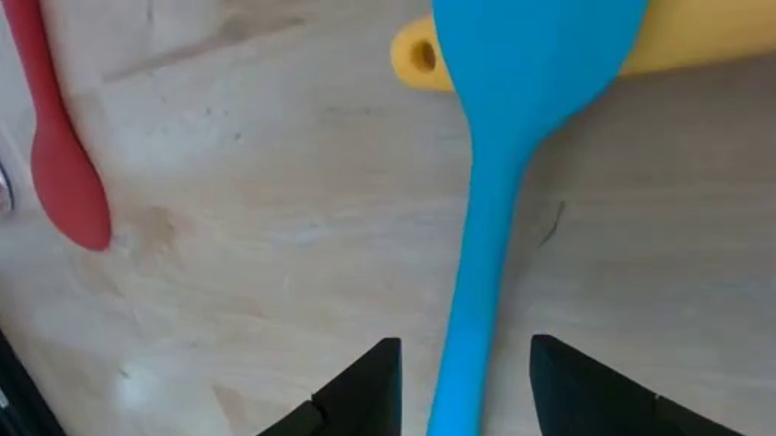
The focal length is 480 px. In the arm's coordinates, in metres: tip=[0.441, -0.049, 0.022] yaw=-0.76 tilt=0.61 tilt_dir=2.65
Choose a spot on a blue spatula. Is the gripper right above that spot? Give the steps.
Blue spatula: pixel (477, 264)
Going straight down, the gripper lands at: (479, 334)
Gap right in the picture ≈ -0.001 m
Gap up in the picture ≈ 0.020 m
Picture right, in the arm's axes = (cos(yaw), sin(yaw)) = (cos(-0.76), sin(-0.76)) = (0.725, -0.689)
Picture up, in the arm's axes = (-sin(yaw), cos(yaw)) = (0.689, 0.725)
Move = gap right × picture right + gap up × picture up = -0.001 × (0.725, -0.689) + 0.020 × (0.689, 0.725) = (0.013, 0.015) m
Goal = tip + move = (0.441, -0.049) + (0.013, 0.015) = (0.454, -0.034) m
Length of the move = √(0.013² + 0.015²) = 0.01985 m
Lined up (within 0.02 m)? 0.01985 < 0.02, so yes
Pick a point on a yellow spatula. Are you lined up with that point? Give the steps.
Yellow spatula: pixel (742, 33)
Going straight down, the gripper lands at: (479, 334)
Gap right in the picture ≈ 0.036 m
Gap up in the picture ≈ 0.066 m
Picture right, in the arm's axes = (cos(yaw), sin(yaw)) = (cos(-0.76), sin(-0.76)) = (0.725, -0.689)
Picture up, in the arm's axes = (-sin(yaw), cos(yaw)) = (0.689, 0.725)
Move = gap right × picture right + gap up × picture up = 0.036 × (0.725, -0.689) + 0.066 × (0.689, 0.725) = (0.072, 0.023) m
Goal = tip + move = (0.441, -0.049) + (0.072, 0.023) = (0.513, -0.026) m
Length of the move = √(0.072² + 0.023²) = 0.076 m
Lined up (within 0.02 m)? 0.076 ≥ 0.02, so no
